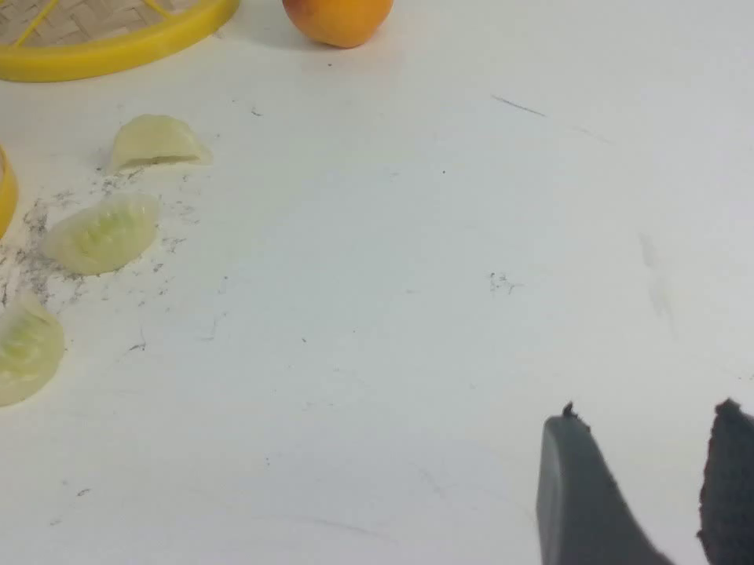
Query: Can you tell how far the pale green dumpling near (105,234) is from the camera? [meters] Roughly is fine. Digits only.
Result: 0.35
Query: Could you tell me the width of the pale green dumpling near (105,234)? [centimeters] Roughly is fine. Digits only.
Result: 3
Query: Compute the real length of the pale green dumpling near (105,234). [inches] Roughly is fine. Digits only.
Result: 2
